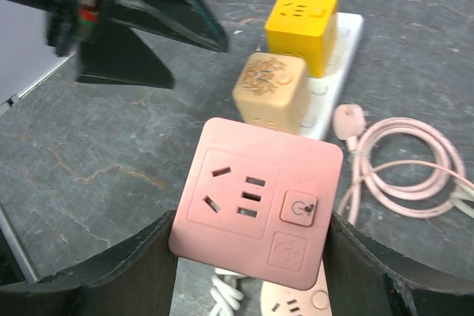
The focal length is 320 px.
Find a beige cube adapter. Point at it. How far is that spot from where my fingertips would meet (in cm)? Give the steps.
Where the fingertips would meet: pixel (250, 216), depth ~ 15.0 cm
Beige cube adapter: pixel (272, 95), depth ~ 28.0 cm
Forward = object depth - fingertip depth = 28.0 - 15.0 = 13.0 cm
Right of the fingertips ~ 1.8 cm
Down from the fingertips ~ -9.1 cm
Straight-line distance = sqrt(forward**2 + right**2 + down**2) = sqrt(13.0**2 + 1.8**2 + (-9.1)**2) = 16.0 cm
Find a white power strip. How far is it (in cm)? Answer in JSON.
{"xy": [324, 86], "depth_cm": 34.3}
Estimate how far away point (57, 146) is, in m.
0.429
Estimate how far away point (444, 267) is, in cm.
28.3
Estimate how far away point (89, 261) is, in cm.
8.9
